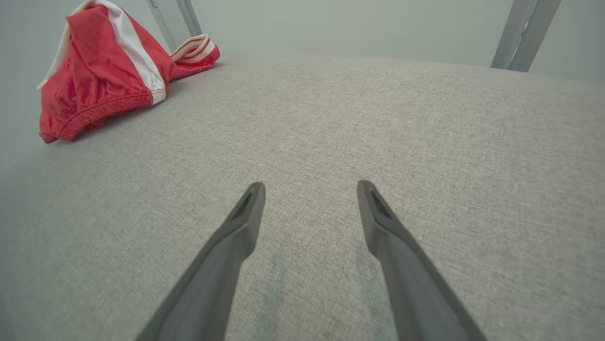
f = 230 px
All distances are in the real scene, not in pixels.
1. The spot at (550,108) from the spot at (309,198), distance? Tell me briefly.
~22.3 cm
2. The spot at (550,165) from the spot at (553,250), distance? Tell me briefly.
~6.7 cm
3. The spot at (404,30) from the spot at (435,129), distance? Tell me briefly.
~48.4 cm
